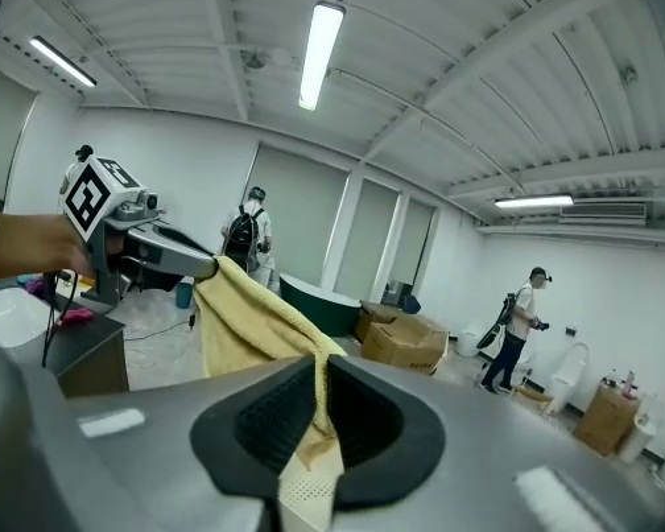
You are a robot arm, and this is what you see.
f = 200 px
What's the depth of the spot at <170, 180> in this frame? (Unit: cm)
249.6 centimetres
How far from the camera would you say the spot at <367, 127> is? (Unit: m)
2.458 metres
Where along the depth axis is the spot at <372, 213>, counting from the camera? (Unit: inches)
141.6 inches
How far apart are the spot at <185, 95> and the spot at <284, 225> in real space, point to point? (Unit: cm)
275.0 centimetres
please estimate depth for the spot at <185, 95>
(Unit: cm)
205.6 centimetres
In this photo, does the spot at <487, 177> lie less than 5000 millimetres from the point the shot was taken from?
yes
